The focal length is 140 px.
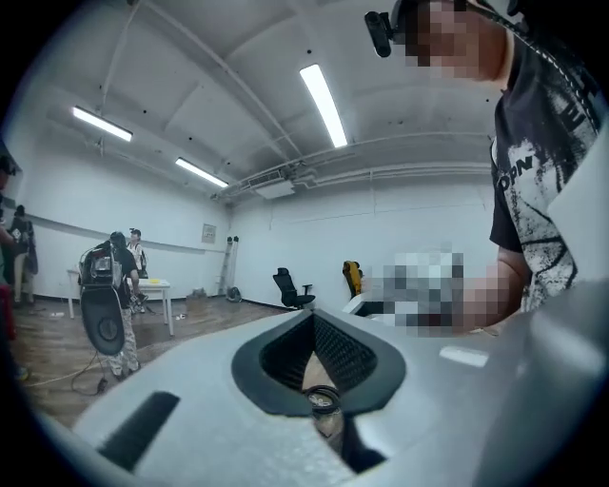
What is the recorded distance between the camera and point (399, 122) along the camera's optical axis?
206.5 cm

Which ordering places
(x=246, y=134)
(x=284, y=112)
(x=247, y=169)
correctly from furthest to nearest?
(x=247, y=169), (x=246, y=134), (x=284, y=112)

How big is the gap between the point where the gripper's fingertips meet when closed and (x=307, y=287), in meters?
3.182

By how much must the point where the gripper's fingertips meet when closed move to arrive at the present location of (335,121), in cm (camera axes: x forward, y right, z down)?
(140.7, 33.6, -157.6)

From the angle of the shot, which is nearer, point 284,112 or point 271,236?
point 284,112

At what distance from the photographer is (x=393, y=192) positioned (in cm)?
273.2

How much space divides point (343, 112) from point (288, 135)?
111.2 centimetres

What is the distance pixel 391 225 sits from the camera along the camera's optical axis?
266.0 cm

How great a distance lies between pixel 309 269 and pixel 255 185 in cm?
235.4

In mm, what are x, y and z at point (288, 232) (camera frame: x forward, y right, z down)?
(3622, -501, -185)

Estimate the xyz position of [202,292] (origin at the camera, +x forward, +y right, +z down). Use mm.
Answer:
(3223, -2860, 1424)

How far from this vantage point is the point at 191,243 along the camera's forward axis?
3.482m

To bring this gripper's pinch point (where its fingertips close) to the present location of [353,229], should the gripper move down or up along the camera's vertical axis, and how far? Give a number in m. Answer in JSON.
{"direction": "up", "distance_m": 0.269}

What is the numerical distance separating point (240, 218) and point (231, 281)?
2.070m

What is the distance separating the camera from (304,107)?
1.927 meters

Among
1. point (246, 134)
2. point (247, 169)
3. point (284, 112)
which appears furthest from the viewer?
point (247, 169)

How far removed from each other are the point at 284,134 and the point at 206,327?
147.76 inches

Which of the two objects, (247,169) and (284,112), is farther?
(247,169)

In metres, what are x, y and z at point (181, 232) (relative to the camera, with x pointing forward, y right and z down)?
(3.205, -3.514, -0.199)

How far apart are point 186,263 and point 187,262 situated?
7.8 centimetres

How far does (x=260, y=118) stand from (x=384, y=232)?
3209 millimetres

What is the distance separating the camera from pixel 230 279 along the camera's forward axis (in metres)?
4.158

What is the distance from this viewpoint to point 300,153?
2860 millimetres

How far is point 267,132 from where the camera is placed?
88.50 inches

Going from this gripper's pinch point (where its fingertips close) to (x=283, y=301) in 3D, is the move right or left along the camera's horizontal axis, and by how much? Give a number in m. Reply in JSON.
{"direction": "left", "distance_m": 0.536}

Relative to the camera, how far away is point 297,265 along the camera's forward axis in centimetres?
337.4

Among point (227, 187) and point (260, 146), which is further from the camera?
point (227, 187)
